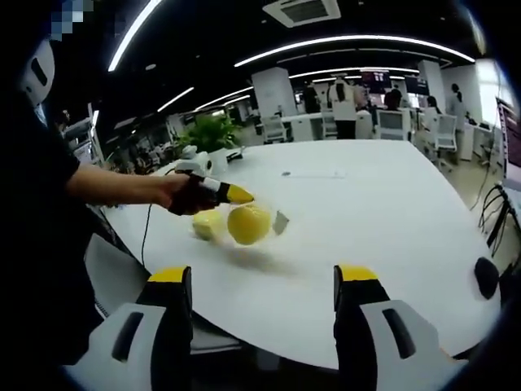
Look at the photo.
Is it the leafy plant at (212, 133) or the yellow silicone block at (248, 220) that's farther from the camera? leafy plant
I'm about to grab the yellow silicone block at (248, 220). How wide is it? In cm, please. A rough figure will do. 8
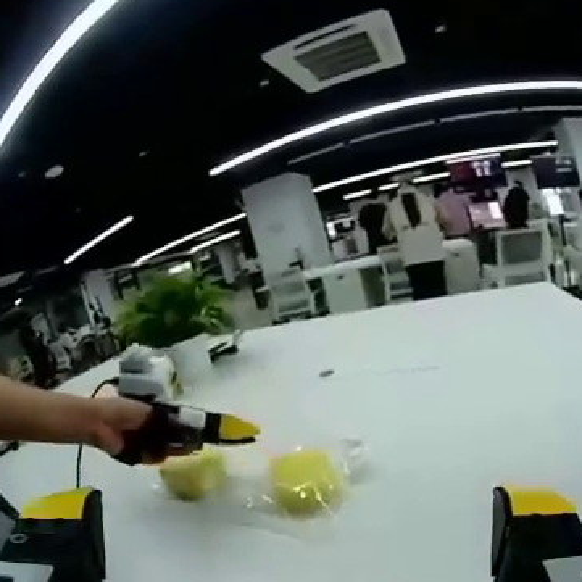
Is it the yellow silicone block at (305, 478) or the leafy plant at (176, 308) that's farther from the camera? leafy plant
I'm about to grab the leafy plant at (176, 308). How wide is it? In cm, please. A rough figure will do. 19
